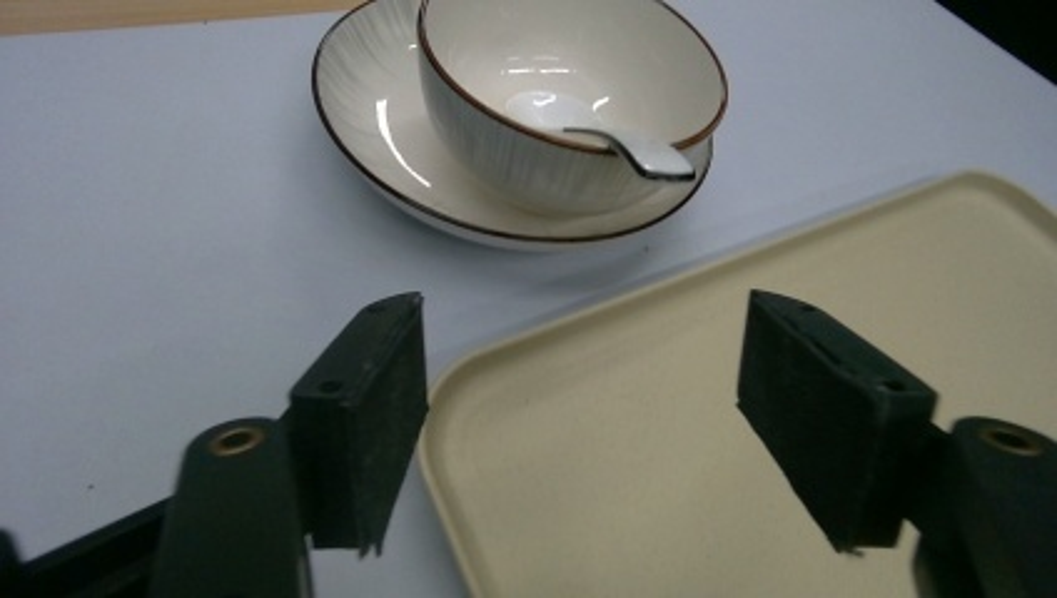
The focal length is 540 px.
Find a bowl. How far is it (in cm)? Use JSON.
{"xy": [537, 68], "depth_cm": 23.6}
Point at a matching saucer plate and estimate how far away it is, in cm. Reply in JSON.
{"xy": [365, 68], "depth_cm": 25.0}
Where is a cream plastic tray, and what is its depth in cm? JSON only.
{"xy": [612, 492], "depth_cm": 17.6}
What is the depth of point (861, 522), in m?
0.07
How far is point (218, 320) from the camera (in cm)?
18.6
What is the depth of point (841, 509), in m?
0.07
